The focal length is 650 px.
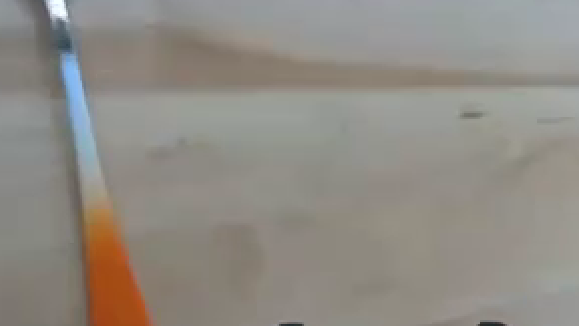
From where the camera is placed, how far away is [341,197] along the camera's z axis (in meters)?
0.215

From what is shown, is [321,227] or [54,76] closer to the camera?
[54,76]

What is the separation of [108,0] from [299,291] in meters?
0.104

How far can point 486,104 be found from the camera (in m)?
0.261

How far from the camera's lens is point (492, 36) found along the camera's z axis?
0.905 feet

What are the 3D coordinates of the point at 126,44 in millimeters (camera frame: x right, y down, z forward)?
(-48, -34, 201)

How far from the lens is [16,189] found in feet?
0.564

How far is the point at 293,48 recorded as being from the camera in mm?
227

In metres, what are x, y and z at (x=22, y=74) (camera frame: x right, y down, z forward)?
(-0.072, -0.023, 0.184)

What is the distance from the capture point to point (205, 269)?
18.6cm

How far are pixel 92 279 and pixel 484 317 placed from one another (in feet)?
0.444

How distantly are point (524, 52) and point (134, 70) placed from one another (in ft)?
0.564

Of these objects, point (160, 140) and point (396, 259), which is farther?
point (396, 259)

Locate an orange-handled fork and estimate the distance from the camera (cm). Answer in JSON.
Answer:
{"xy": [82, 177], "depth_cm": 18.0}

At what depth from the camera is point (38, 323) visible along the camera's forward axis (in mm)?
162

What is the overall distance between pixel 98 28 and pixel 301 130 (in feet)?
0.224

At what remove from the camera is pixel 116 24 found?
7.93 inches
